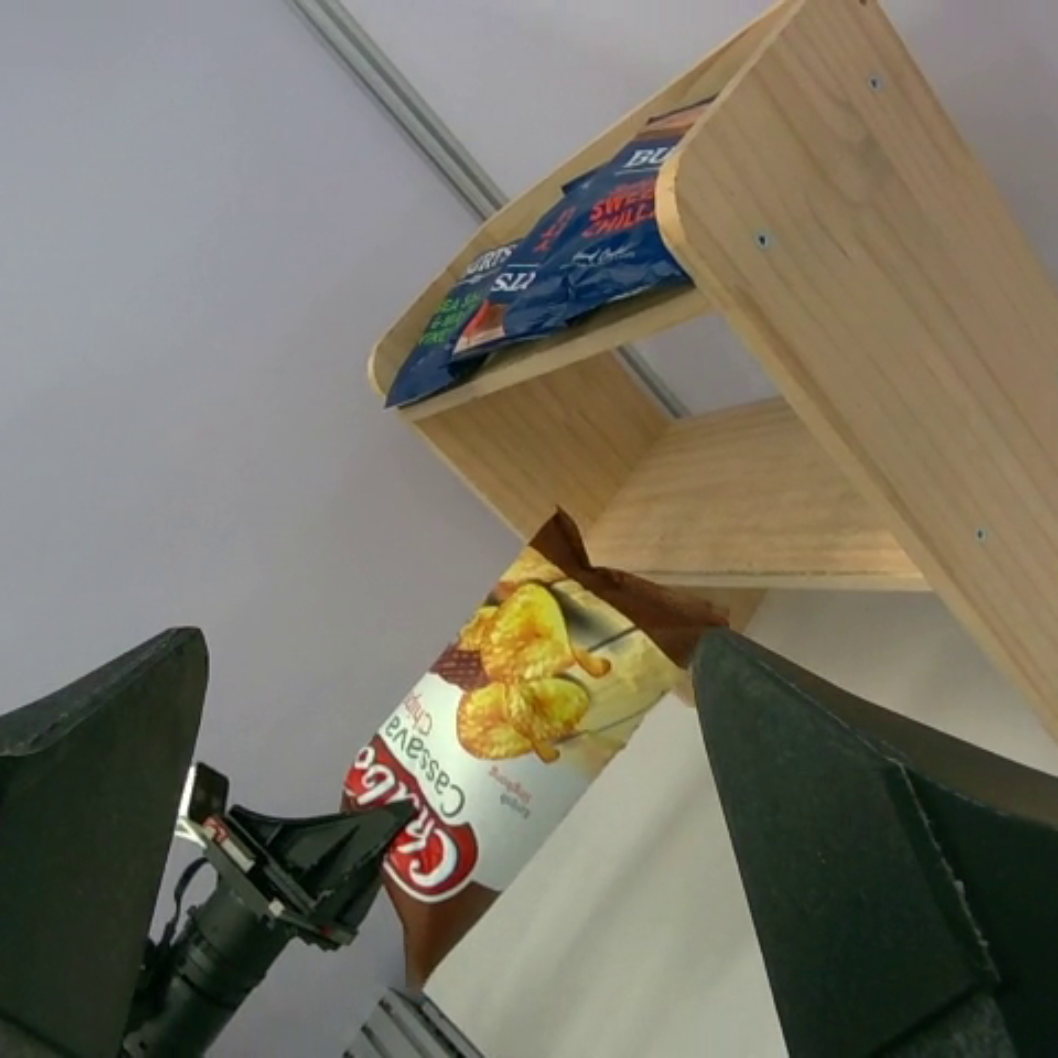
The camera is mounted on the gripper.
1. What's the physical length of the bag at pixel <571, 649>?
Approx. 0.234 m
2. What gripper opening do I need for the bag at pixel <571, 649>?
Approx. 0.119 m
